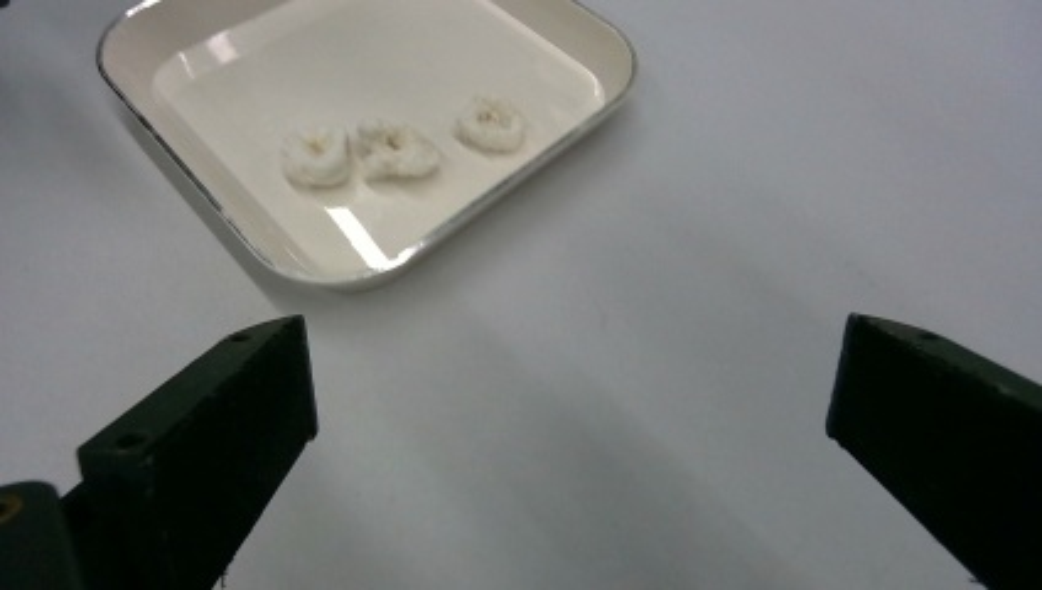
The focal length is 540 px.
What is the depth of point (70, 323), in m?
0.153
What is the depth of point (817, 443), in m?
0.147
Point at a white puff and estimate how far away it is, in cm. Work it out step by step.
Pixel: (490, 124)
Edges: (461, 116), (525, 132)
Apparent size = sqrt((525 - 461)^2 + (132 - 116)^2) = 66 px
Actual size ≈ 2.3 cm
Distance = focal length * actual size / apparent size = 540 * 2.3 / 66 = 18.8 cm
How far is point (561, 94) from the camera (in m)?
0.204
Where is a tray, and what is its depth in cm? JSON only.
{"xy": [229, 72], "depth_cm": 20.3}
